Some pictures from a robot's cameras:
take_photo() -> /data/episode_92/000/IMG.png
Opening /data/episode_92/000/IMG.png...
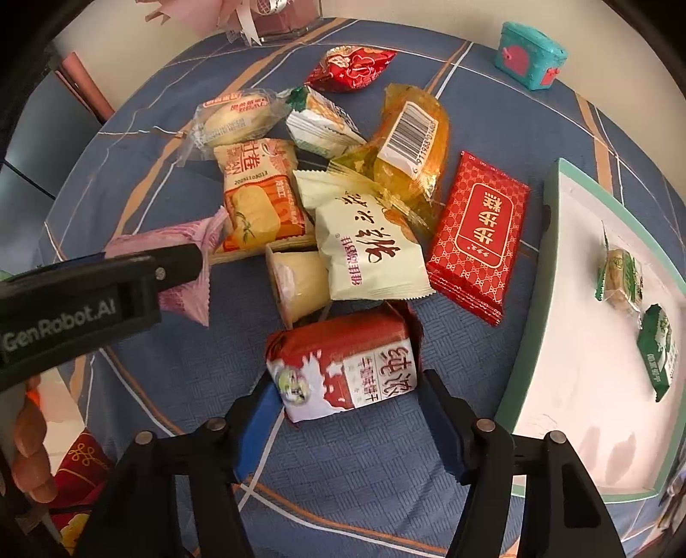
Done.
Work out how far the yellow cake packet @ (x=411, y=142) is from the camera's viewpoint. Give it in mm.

122mm

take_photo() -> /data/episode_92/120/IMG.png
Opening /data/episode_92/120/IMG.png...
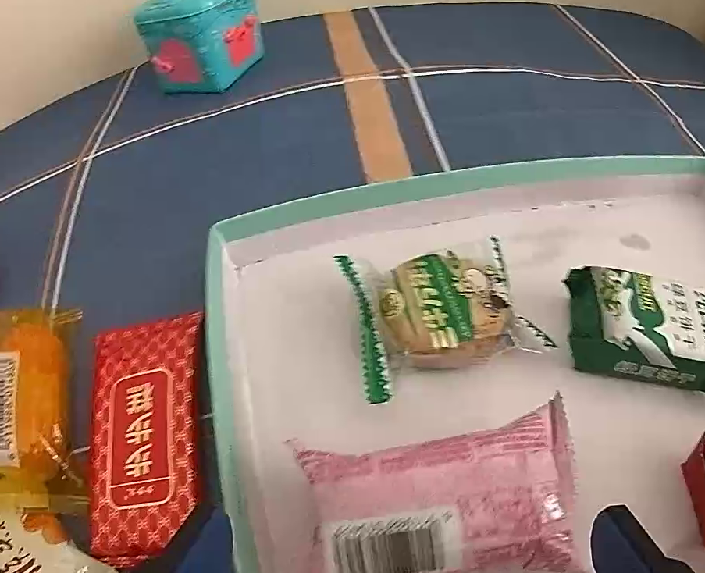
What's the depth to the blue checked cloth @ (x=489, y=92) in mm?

309mm

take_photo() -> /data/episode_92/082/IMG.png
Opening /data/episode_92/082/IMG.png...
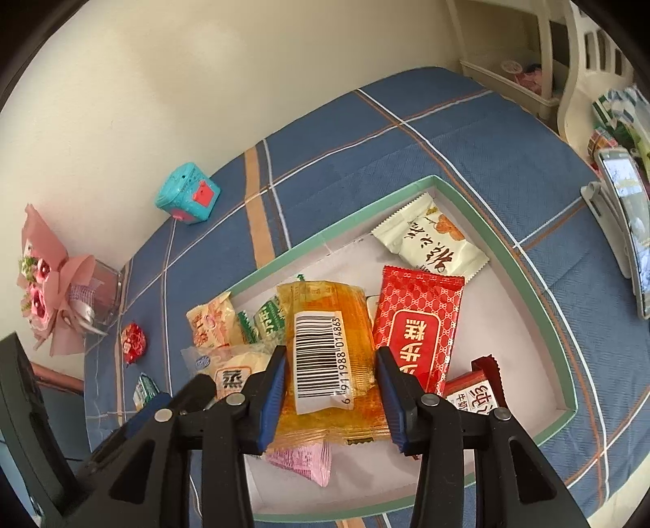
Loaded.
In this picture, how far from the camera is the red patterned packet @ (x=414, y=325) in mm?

154mm

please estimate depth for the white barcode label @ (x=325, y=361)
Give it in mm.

103mm

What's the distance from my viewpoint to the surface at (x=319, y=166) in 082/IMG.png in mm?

298mm

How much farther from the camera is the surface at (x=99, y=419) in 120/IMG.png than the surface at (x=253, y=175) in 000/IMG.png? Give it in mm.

50mm

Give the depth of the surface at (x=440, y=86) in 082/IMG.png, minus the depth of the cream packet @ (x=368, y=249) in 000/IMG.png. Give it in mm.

168mm

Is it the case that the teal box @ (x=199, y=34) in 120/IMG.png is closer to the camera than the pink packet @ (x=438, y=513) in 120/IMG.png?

no

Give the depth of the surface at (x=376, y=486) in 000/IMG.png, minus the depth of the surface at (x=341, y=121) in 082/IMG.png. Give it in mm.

-205mm

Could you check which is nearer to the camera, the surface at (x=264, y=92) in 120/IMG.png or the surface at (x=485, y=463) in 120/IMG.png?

the surface at (x=485, y=463) in 120/IMG.png

